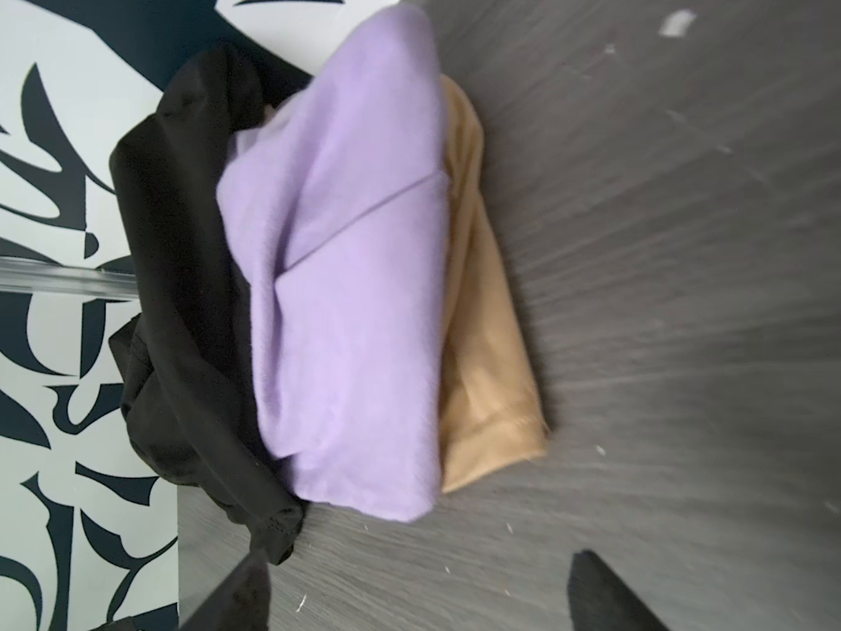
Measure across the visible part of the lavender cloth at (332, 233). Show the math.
Physical size ≈ 20.3 cm
Edges: (329, 59), (337, 505)
Apparent size = √((337 - 329)² + (505 - 59)²) = 446 px
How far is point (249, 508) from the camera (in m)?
0.257
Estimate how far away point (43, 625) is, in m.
0.563
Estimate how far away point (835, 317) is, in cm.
9.4
